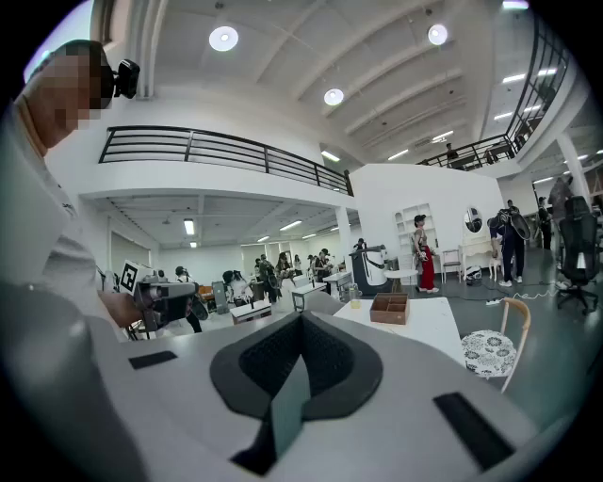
What's the depth to point (267, 208)?
Answer:
3.67 m.
What's the depth to point (175, 256)?
Answer:
4.80 m.
What's the depth to point (347, 246)?
Answer:
3.74 m.
What's the depth to point (338, 219)?
Answer:
3.90 m.
What's the depth to point (194, 277)?
Answer:
5.19 m.
